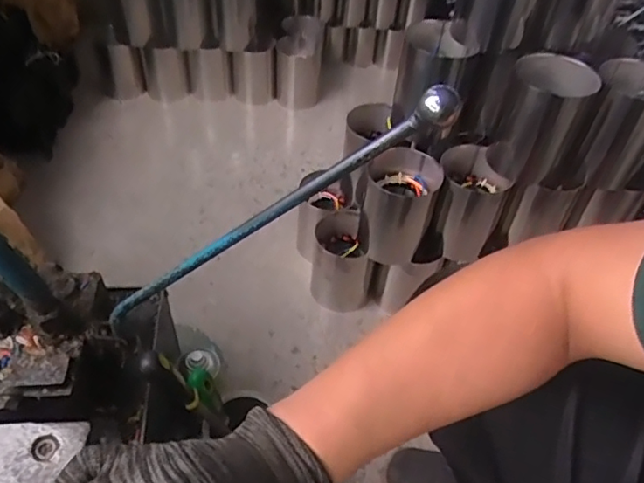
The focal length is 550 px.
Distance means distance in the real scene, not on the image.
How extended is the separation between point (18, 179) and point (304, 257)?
26.89 inches

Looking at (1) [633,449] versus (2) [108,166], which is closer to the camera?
(1) [633,449]

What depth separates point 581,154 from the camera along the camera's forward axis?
88.4cm

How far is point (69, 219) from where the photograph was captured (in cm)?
122.8

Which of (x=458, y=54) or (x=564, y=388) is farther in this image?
(x=458, y=54)

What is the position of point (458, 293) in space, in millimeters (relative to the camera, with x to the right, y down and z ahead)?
(97, 37, 391)

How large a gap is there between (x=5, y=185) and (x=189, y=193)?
1.261ft

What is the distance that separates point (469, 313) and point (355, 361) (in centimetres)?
8.5

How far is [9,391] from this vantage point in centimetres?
54.5

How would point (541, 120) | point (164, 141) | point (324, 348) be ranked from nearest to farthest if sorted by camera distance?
point (541, 120)
point (324, 348)
point (164, 141)

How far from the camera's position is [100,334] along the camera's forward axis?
1.998ft

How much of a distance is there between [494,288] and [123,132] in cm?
126.2

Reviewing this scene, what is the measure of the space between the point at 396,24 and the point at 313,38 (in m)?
0.251

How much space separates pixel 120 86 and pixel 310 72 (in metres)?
0.526

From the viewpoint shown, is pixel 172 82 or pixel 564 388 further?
pixel 172 82

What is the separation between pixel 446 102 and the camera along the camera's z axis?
360mm

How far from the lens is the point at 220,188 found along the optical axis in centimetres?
131.0

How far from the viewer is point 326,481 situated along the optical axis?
34.9cm

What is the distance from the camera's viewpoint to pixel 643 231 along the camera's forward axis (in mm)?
365

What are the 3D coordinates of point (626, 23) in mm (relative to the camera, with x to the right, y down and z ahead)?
(789, -567, 1434)

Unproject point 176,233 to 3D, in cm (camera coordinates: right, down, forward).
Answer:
(-32.4, -1.7, 122.8)

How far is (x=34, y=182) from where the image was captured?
4.280 feet

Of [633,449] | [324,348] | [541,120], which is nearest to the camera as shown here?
[633,449]
